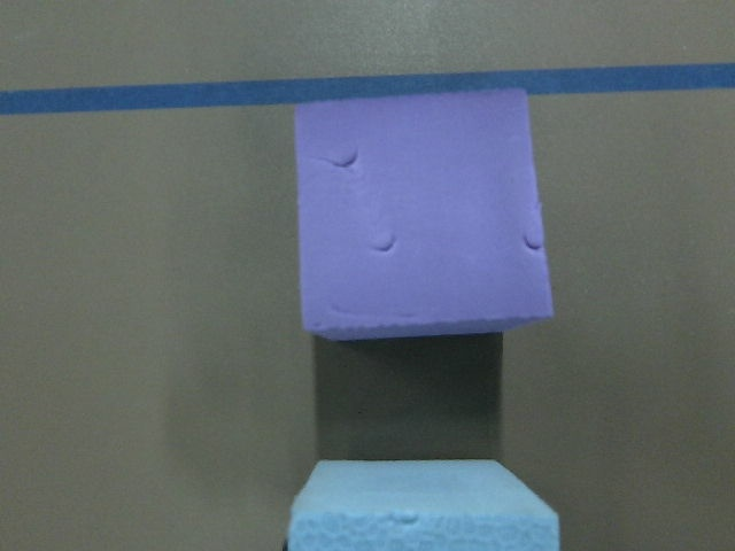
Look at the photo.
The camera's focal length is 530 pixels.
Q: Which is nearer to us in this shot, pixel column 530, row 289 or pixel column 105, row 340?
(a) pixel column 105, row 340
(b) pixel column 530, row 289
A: b
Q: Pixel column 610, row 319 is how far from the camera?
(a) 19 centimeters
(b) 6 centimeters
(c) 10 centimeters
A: a
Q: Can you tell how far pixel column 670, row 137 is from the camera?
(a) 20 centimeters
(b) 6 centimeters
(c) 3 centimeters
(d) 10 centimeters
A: a
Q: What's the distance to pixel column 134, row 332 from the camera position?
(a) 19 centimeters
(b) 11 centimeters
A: a
